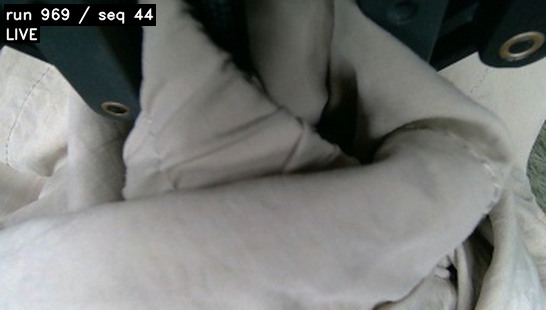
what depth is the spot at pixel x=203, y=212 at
That's 54 millimeters.

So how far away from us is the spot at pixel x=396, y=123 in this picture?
Roughly 64 millimeters.

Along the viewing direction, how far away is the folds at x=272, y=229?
Roughly 52 millimeters from the viewpoint.

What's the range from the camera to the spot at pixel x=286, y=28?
Depth: 63 millimeters.

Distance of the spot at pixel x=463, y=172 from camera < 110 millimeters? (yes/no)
yes

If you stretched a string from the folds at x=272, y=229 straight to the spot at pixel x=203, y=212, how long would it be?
They're about 11 millimeters apart.

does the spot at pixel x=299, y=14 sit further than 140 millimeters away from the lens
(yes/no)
no

